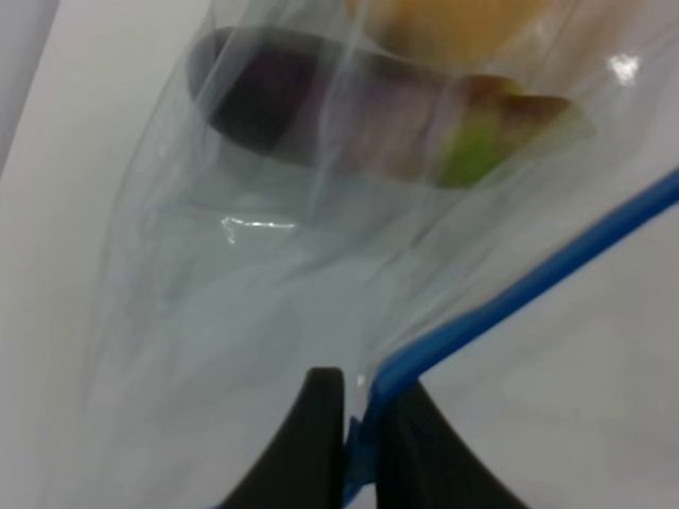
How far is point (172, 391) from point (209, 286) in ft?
0.141

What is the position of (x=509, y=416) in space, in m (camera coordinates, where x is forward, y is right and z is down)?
(0.178, 0.045, 0.043)

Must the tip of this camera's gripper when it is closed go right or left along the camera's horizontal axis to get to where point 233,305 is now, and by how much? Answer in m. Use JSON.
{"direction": "left", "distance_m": 0.046}

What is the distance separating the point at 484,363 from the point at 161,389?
0.428 ft

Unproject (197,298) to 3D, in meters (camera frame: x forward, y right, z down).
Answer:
(0.246, -0.056, 0.015)

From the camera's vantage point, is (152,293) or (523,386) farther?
(152,293)

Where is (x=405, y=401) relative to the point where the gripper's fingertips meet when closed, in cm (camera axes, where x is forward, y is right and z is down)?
(-1.8, 0.7, -0.7)

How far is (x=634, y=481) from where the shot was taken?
163 mm

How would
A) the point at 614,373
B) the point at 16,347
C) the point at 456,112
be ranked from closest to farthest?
the point at 614,373
the point at 456,112
the point at 16,347

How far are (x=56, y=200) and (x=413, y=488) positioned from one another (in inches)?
8.99

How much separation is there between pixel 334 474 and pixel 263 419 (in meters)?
0.142

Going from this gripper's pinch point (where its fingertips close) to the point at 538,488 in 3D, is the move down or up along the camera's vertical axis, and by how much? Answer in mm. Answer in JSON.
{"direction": "down", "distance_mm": 32}

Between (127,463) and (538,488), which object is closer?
(538,488)

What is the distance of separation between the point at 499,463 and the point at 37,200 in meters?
0.210

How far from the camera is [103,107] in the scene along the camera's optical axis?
0.253 m

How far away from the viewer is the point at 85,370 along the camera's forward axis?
0.847ft

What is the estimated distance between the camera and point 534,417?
0.574 feet

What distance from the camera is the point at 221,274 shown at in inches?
9.65

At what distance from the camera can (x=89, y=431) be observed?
0.258 m

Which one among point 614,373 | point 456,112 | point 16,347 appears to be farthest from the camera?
point 16,347

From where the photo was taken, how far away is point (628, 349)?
16.4 centimetres

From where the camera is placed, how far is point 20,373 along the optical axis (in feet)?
0.903

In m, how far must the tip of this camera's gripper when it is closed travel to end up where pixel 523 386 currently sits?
0.069

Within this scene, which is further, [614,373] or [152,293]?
[152,293]

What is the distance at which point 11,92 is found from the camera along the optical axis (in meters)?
0.280

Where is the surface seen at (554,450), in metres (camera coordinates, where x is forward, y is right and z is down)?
(0.172, 0.056, 0.051)

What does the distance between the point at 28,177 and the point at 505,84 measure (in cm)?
19.7
